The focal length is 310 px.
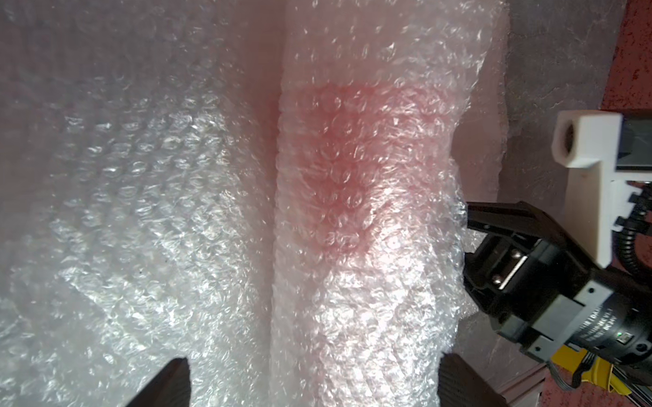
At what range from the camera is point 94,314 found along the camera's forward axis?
0.150 m

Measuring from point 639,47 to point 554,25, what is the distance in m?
0.331

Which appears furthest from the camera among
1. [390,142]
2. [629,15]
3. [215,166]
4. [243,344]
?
[629,15]

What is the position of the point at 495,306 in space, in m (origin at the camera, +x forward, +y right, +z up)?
(0.217, 0.113, -0.064)

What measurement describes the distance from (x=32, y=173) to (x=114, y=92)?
0.156 ft

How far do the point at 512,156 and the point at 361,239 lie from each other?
372 millimetres

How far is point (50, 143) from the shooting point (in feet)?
0.432

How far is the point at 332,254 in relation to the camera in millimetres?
136

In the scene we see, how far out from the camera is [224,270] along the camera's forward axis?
0.597 ft

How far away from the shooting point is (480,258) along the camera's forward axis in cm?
23.3

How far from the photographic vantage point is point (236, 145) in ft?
0.569

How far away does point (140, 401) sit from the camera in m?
0.075

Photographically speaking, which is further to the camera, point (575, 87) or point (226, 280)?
point (575, 87)

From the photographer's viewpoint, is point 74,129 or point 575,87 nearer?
point 74,129

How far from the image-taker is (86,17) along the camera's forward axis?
0.429ft

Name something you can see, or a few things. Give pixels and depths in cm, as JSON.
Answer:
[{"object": "roll", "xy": [355, 304], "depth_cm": 13.8}]

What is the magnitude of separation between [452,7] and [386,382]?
14.8cm

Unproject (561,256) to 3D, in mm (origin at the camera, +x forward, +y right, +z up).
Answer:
(202, 145, -30)
